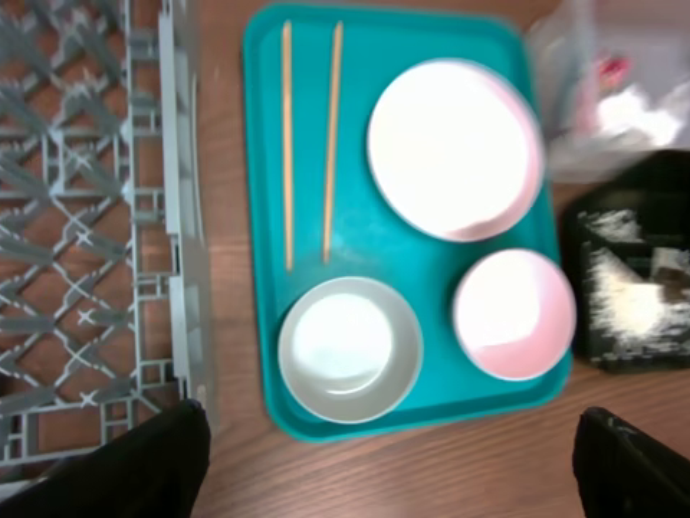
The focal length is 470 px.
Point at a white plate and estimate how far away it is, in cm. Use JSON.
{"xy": [454, 144], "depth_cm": 48.4}
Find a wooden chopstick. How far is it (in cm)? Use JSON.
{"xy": [339, 26], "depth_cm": 46.8}
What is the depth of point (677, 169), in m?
0.23
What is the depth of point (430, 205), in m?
0.47
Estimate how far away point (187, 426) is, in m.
0.09
